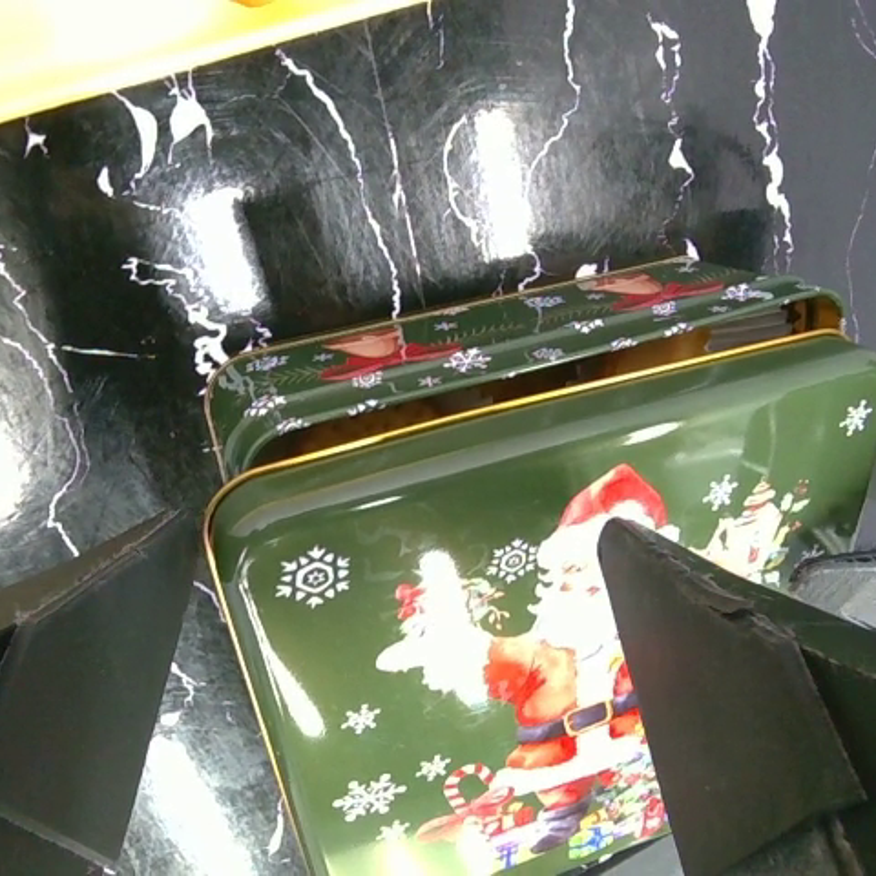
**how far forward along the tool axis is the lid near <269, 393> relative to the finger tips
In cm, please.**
3.2

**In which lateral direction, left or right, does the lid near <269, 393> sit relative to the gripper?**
left

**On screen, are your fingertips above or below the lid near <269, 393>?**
below

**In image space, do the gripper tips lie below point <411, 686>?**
no

